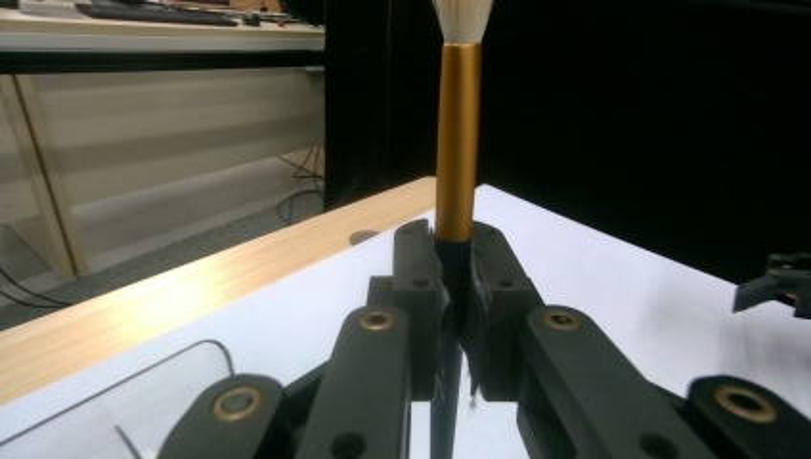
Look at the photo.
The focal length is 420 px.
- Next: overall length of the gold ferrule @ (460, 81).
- 0.041 metres.
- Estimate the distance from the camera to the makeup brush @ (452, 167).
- 0.088 metres.
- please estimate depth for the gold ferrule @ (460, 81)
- 0.082 metres.
